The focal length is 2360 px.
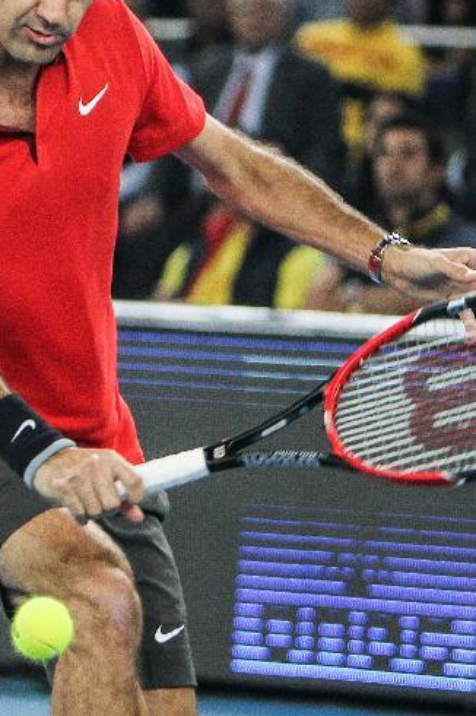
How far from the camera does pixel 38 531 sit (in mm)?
4231

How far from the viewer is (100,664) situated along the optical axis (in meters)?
4.15

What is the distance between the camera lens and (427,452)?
4768 mm

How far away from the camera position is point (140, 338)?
844cm

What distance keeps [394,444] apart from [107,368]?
0.60 metres

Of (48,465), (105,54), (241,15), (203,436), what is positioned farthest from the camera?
(241,15)

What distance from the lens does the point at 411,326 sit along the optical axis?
175 inches

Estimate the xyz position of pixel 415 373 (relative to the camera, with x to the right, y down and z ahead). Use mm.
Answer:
(380, 33, 5061)

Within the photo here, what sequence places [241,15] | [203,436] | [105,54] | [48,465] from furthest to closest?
[241,15] → [203,436] → [105,54] → [48,465]

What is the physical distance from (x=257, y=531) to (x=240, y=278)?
4.85ft

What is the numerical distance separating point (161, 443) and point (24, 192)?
157 inches

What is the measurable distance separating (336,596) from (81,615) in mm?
4045

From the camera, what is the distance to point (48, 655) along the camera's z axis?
4.06m

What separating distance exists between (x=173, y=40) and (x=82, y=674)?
329 inches

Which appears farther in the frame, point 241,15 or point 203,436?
point 241,15

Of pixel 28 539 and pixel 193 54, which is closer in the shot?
pixel 28 539

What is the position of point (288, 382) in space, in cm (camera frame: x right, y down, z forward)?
(18, 8, 828)

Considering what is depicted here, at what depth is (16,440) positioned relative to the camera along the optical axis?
4.04 m

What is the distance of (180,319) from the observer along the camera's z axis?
8.38m

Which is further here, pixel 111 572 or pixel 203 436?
pixel 203 436

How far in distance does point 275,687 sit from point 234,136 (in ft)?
12.6

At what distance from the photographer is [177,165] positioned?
10.7 meters

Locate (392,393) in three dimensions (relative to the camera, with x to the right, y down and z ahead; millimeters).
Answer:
(314, 73, 4816)
